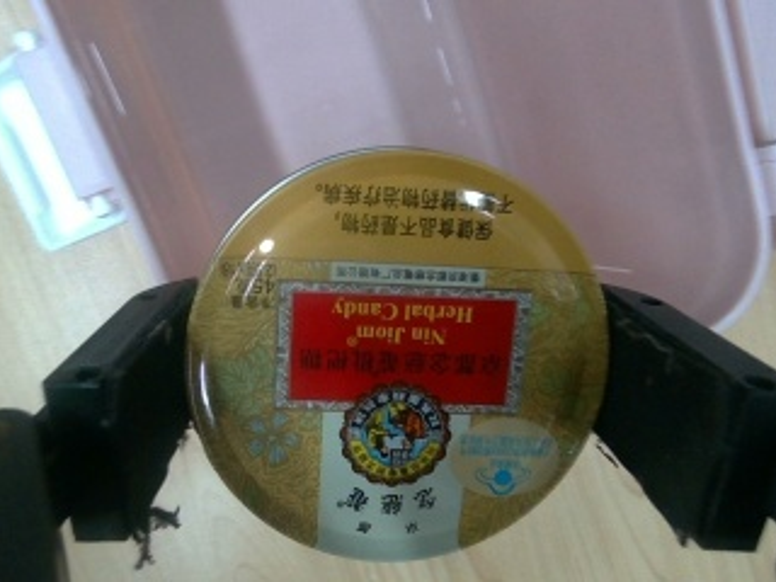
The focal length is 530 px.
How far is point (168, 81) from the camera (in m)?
0.227
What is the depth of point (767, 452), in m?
0.065
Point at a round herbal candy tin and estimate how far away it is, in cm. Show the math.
Position in the image: (398, 335)
Opposite edges: (190, 354), (605, 354)
Span in the image = 605 - 190 = 415 px
True span ~ 6.5 cm
Distance = focal length * true span / span in the image = 530 * 6.5 / 415 = 8.3 cm
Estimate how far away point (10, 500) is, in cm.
5.3
